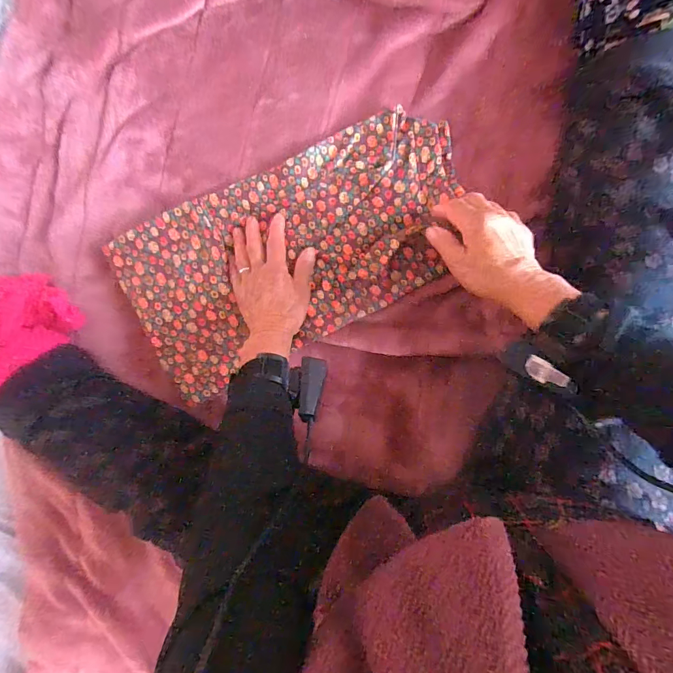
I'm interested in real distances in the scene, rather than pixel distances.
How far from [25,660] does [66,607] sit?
0.406ft

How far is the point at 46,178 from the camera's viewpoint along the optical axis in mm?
519

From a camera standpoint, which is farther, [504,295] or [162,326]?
[162,326]

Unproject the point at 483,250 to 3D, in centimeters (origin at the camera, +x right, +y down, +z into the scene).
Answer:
(14.3, -8.3, 36.6)

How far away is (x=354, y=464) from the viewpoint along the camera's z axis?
20.80 inches

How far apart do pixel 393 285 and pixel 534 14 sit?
1.089 ft

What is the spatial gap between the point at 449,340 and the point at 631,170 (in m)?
0.251

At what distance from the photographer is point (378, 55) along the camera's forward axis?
46.5 centimetres

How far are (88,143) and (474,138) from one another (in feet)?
1.636

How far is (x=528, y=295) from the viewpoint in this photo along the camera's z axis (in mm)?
347

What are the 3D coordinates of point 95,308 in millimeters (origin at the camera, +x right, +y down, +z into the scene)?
(-337, -40, 529)

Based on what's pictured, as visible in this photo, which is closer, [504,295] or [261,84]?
[504,295]

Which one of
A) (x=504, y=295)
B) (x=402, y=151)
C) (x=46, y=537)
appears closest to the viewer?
(x=504, y=295)

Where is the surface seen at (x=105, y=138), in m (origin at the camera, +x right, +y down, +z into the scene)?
(-0.306, -0.262, 0.501)

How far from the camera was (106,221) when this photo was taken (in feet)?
1.686

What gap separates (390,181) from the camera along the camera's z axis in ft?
1.565

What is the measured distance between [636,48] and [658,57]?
2.4 centimetres

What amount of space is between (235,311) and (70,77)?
37.3 centimetres

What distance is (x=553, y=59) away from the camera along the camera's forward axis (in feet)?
1.395

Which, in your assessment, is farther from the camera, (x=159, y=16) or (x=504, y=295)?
(x=159, y=16)

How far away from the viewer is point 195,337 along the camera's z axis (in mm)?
503

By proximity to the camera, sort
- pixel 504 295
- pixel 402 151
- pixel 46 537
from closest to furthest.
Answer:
pixel 504 295
pixel 402 151
pixel 46 537

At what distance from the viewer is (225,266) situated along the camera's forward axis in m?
0.494
